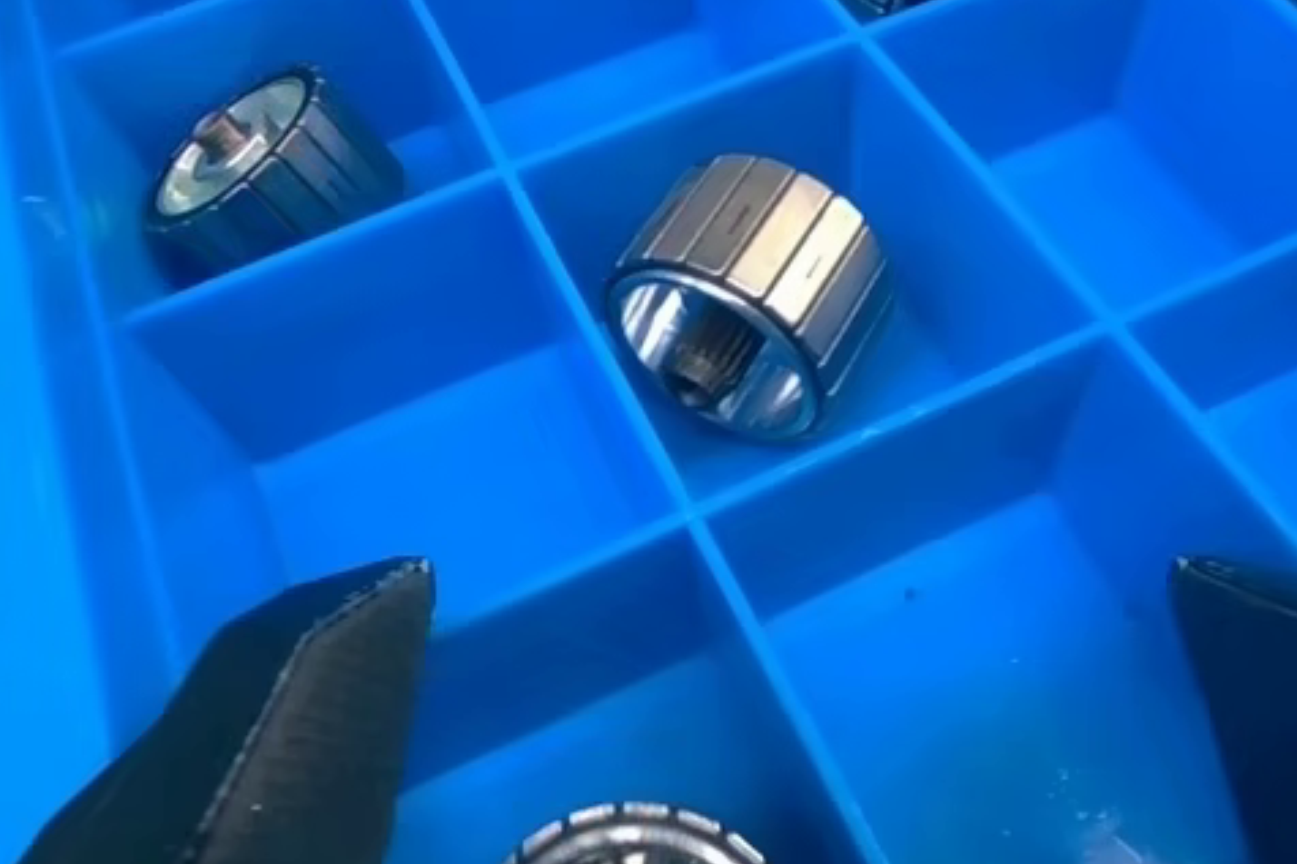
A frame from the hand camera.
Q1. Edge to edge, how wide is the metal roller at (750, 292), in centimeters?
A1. 3.3 cm

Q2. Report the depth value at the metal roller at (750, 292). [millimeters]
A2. 132 mm

